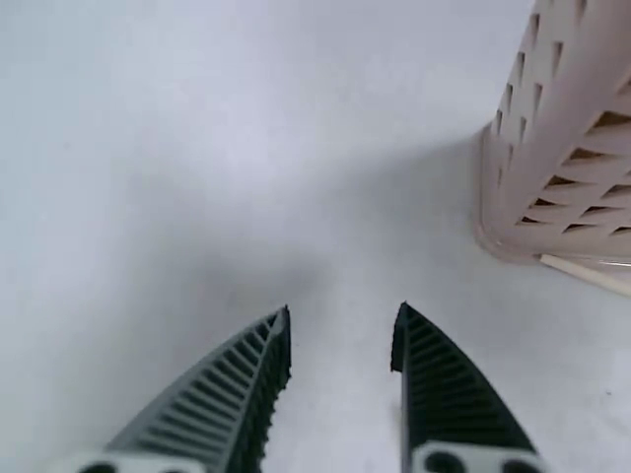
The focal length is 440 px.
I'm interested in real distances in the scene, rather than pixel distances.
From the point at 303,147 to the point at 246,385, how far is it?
0.469 ft

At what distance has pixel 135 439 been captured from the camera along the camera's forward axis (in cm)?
8.1

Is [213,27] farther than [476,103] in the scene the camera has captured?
Yes

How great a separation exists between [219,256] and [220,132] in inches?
2.64

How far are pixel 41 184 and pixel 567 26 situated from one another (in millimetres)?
239

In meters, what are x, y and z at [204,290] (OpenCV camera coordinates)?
(-0.050, 0.024, 0.200)

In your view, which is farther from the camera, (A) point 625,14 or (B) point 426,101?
(B) point 426,101

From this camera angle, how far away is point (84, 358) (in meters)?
0.20

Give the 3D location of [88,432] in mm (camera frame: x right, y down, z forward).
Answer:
(-94, 81, 185)

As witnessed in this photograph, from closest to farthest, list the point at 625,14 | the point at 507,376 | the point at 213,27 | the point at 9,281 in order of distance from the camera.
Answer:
the point at 625,14, the point at 507,376, the point at 9,281, the point at 213,27

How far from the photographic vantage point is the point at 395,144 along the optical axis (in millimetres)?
212

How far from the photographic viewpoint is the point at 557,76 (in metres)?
0.11

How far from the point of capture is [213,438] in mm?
83

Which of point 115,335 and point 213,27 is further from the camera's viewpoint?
point 213,27

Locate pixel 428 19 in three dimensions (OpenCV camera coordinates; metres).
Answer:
(0.059, -0.114, 0.235)

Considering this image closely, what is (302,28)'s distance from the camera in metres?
0.24

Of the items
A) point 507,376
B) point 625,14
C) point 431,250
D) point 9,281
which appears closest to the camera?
point 625,14

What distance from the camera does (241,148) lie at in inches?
8.78

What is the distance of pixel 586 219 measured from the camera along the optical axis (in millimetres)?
145

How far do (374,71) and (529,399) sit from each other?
0.17 metres

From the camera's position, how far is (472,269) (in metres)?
0.19

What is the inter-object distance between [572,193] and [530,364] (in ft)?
0.24

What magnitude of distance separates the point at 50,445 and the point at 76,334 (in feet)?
0.15
